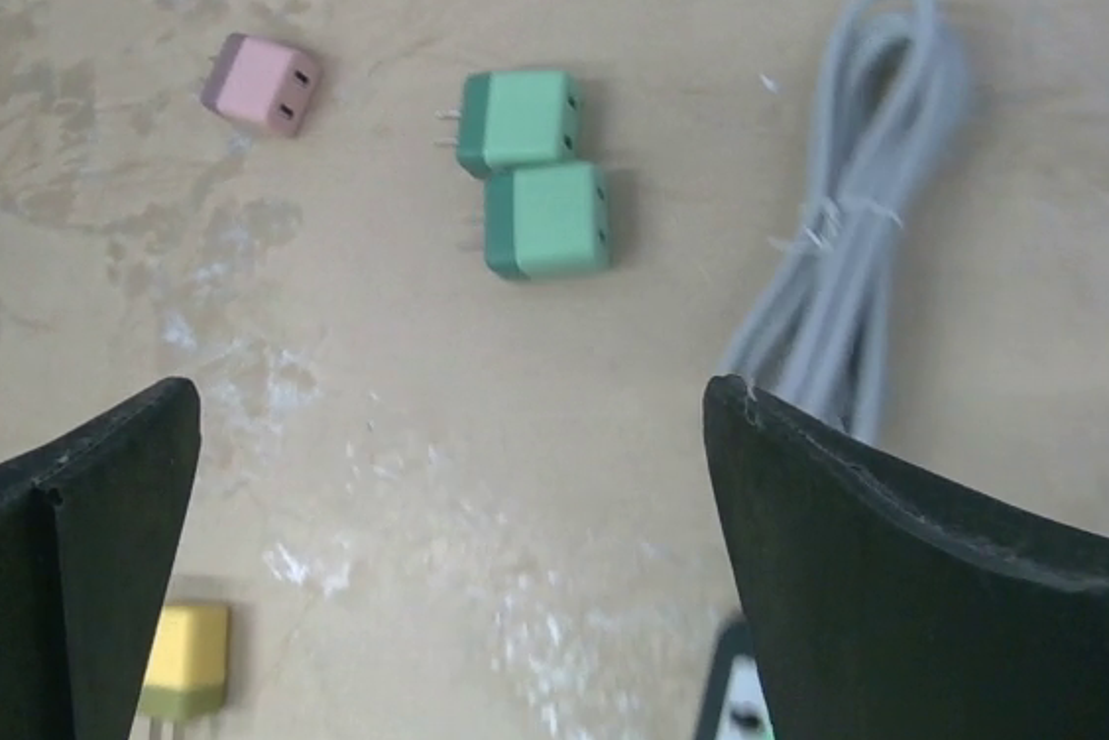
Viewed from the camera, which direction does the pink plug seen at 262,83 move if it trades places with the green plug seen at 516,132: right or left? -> right
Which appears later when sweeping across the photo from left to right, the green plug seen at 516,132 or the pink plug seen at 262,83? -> the green plug
